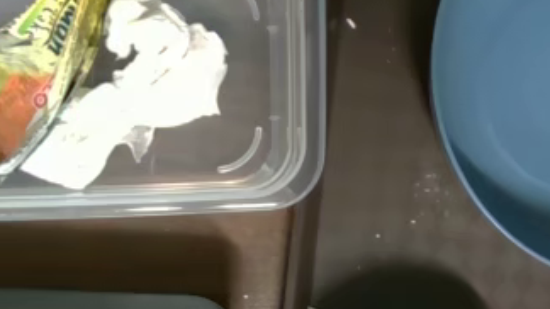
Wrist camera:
Find how much deeper pixel [325, 180] is than pixel [123, 48] in this image.
(a) 4 centimeters (b) 7 centimeters (c) 1 centimeter (d) 2 centimeters
(a)

What's the distance to pixel [157, 17] from the camera position?
(a) 52 centimeters (b) 25 centimeters
(b)

If I'm looking through this camera, how far away is pixel [151, 253]?
(a) 47 centimeters (b) 29 centimeters
(b)

Can you tell how far pixel [433, 78] is from the camera?
(a) 13 centimeters (b) 25 centimeters
(b)

What's the z-distance of pixel [162, 192] from the camera?
(a) 29 centimeters (b) 14 centimeters
(a)

What is the distance between pixel [433, 78] and pixel [325, 180], measured point to point?
(a) 8 centimeters (b) 16 centimeters
(a)

Could you work out the distance between pixel [123, 48] and pixel [151, 253]?
(a) 5 centimeters (b) 2 centimeters (c) 11 centimeters
(c)

the depth at pixel [511, 72]?
(a) 19 centimeters (b) 30 centimeters
(b)

